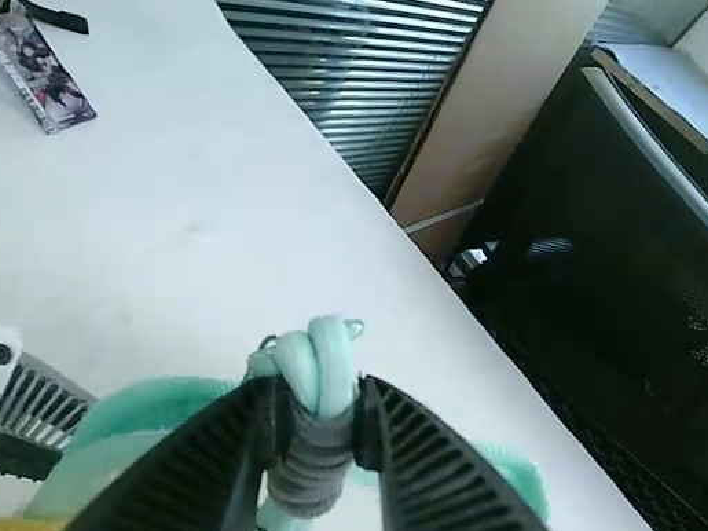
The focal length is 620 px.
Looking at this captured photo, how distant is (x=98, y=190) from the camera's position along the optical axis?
462 mm

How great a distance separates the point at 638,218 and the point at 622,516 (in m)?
0.24

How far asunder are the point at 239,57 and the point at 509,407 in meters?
0.46

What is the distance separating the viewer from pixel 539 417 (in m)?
0.52

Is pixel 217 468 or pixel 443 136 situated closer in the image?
pixel 217 468

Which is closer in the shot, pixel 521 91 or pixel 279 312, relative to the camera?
pixel 279 312

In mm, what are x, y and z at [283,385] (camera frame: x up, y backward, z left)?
(-25, -130, 15)

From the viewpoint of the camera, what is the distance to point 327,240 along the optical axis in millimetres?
542

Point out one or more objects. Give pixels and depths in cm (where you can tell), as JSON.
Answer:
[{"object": "short grey band", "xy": [311, 458]}, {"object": "small flat printed card", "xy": [36, 58], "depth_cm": 49.6}, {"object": "slatted grey panel", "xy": [345, 24], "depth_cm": 102.4}, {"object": "mint-green cord", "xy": [316, 354]}, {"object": "pouch fabric", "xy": [151, 417]}]

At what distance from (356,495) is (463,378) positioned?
15.6cm

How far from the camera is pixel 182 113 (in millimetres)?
570

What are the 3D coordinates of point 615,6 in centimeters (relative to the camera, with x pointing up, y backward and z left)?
(56.8, -139.4, -57.3)

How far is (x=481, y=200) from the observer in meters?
1.63

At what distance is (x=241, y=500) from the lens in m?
0.10

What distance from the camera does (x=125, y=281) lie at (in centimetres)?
41.8

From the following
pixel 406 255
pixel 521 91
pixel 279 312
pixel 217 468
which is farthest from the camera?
pixel 521 91

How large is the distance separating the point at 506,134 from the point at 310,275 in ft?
3.46

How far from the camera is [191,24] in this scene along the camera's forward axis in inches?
26.79
